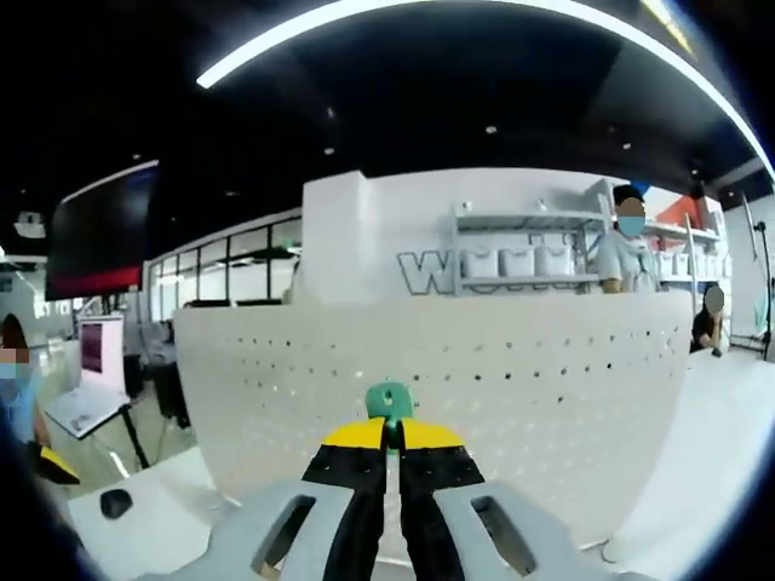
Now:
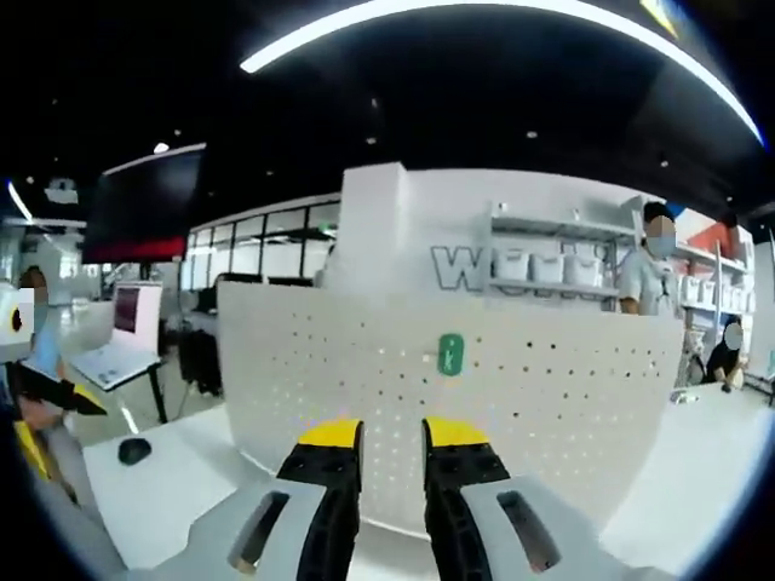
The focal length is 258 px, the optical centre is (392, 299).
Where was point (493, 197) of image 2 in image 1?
[456, 197]
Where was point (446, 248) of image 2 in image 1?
[413, 254]
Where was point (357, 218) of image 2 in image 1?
[320, 232]
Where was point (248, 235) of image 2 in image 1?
[213, 260]
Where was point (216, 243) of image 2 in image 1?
[182, 271]
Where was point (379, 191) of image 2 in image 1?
[340, 202]
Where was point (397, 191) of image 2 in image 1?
[359, 201]
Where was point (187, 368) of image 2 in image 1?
[164, 404]
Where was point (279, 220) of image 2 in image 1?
[242, 242]
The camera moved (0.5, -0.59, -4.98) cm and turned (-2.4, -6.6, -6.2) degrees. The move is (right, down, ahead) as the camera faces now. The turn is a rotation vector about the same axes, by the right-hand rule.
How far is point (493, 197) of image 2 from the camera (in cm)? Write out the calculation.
Match in image 1: (456, 197)
Lens distortion: too large to triangulate
Depth ≈ 248.7 cm
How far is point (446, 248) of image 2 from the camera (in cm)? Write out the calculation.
Match in image 1: (413, 254)
Lens distortion: small
Without the rotation = (413, 254) rotated by (2.4, 6.6, 6.2) degrees = (449, 246)
Shift in x = 449 − 446 = 3 px, too small to triangulate
Depth ≈ 269.2 cm
